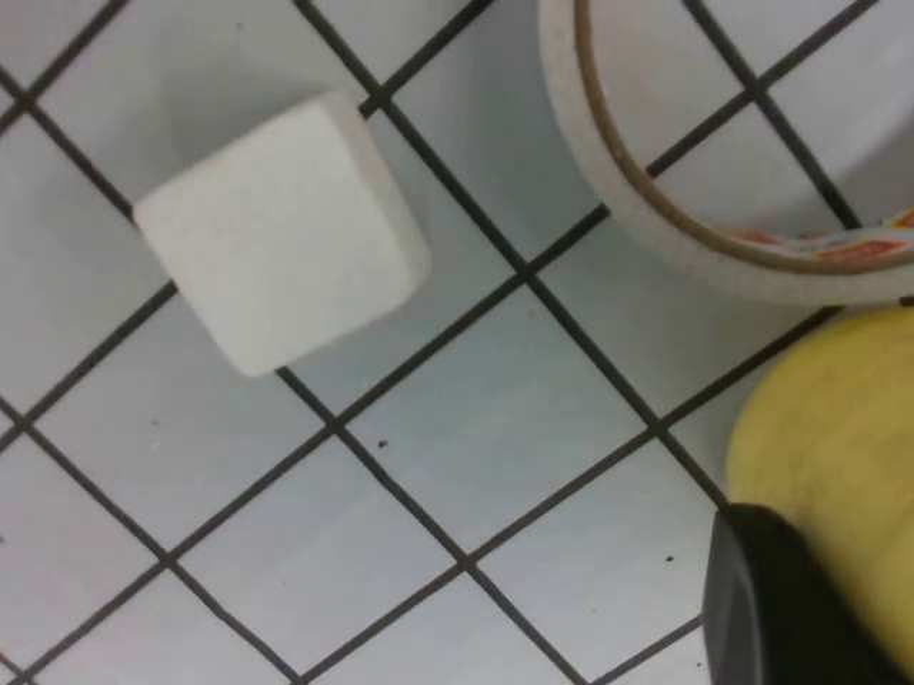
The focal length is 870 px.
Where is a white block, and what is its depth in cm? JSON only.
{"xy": [280, 236], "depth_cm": 13.2}
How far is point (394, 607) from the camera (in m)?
0.18
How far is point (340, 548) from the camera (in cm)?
18.0
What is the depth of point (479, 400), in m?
0.17
